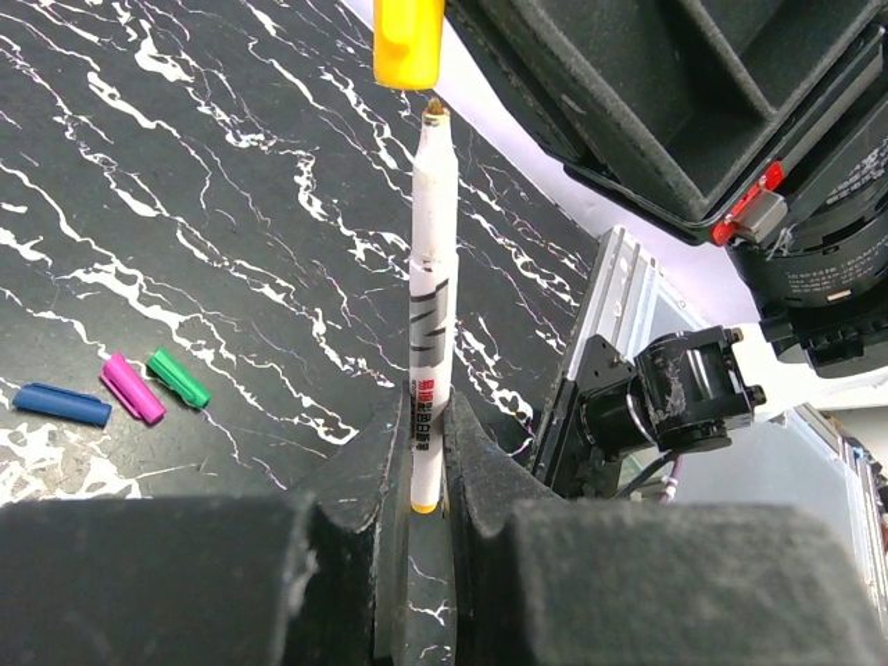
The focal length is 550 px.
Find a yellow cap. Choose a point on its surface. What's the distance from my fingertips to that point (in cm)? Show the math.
Where the fingertips would meet: pixel (427, 406), depth: about 14.9 cm
Yellow cap: pixel (410, 42), depth: about 8.2 cm
Forward = object depth - fingertip depth = 8.2 - 14.9 = -6.7 cm
Right of the fingertips: about -0.2 cm
Down from the fingertips: about -6.4 cm
Distance = sqrt(forward^2 + right^2 + down^2) = sqrt((-6.7)^2 + (-0.2)^2 + (-6.4)^2) = 9.3 cm
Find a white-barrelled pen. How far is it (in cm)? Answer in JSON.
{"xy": [432, 278], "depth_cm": 11.1}
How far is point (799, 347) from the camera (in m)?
0.236
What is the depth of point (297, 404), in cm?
35.3
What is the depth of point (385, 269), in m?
0.443
